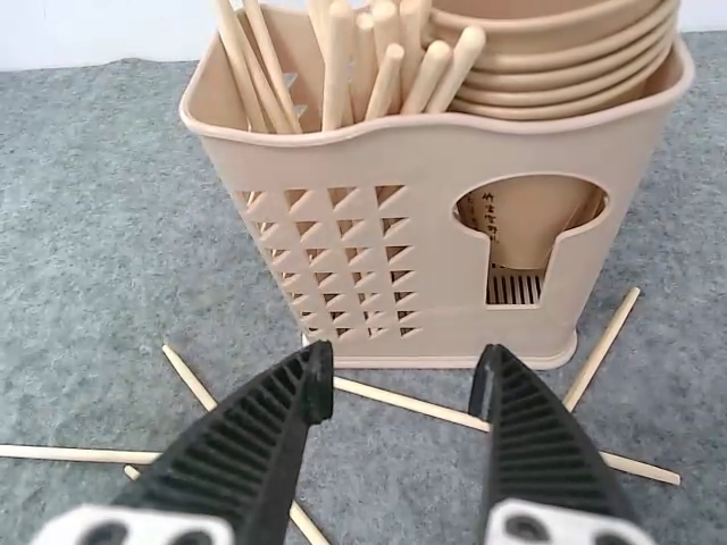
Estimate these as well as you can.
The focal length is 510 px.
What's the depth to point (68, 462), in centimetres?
26.1 cm

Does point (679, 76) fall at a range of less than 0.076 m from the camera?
nope

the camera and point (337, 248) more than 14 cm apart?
yep

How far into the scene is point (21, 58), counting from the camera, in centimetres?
51.4 cm

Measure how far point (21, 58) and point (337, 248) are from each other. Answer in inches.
20.2 in

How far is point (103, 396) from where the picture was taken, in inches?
11.1 in

